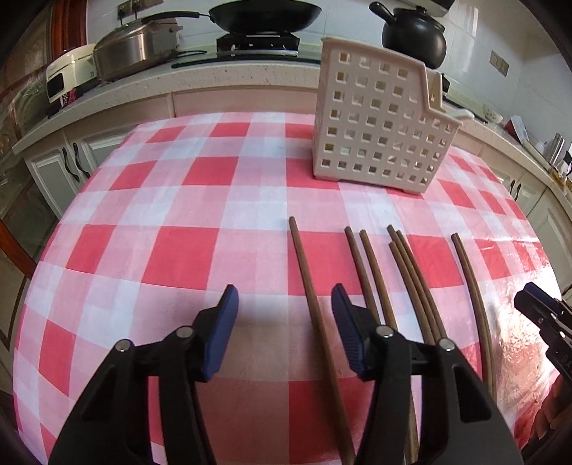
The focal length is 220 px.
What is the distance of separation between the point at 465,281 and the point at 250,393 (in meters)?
0.206

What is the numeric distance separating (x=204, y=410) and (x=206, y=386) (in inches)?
0.65

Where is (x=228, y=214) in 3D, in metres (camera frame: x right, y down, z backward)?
(-0.051, -0.016, -0.190)

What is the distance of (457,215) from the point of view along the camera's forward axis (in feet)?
0.714

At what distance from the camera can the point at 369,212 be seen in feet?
0.667

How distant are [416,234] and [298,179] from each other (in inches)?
5.26

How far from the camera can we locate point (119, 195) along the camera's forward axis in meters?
0.201

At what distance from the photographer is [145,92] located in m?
0.289

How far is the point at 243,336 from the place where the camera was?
125 millimetres

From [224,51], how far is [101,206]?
0.486 metres

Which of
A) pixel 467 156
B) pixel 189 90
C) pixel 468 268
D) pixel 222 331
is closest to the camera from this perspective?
pixel 222 331

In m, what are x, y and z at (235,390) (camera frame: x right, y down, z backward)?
(-0.029, 0.092, -0.102)

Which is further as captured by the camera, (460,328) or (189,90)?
(189,90)

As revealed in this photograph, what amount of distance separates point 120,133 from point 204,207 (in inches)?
16.30

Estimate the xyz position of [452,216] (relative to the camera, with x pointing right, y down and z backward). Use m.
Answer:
(0.205, -0.021, -0.215)

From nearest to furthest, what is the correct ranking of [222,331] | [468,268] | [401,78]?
[222,331] → [401,78] → [468,268]

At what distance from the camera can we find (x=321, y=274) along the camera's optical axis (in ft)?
0.516

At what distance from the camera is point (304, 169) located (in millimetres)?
242

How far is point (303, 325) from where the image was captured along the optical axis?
0.434ft

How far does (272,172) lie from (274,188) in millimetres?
28

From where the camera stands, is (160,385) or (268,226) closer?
(160,385)

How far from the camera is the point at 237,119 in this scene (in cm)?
33.3

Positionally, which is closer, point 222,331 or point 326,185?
point 222,331
